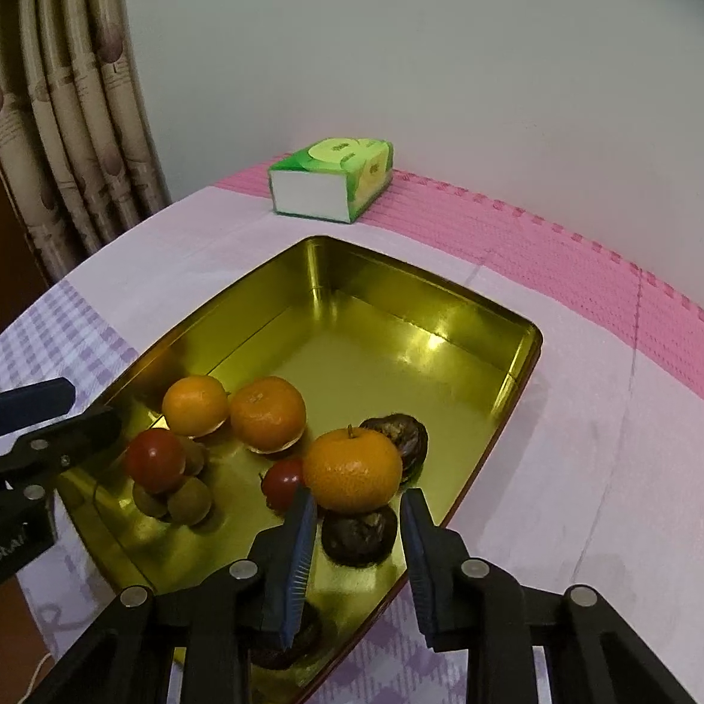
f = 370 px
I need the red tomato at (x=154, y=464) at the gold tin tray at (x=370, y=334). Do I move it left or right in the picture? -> Right.
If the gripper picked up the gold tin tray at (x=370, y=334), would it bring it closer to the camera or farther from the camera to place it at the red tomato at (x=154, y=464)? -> Closer.
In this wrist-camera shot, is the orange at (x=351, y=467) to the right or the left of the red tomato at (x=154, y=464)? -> Right.
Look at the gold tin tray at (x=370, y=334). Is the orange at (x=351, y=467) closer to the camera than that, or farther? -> Closer.
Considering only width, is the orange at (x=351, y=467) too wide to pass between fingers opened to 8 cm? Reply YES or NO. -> NO.
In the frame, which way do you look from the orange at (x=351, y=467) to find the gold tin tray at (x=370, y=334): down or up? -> Up.
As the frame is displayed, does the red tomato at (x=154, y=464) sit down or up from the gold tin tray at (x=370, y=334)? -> Down.
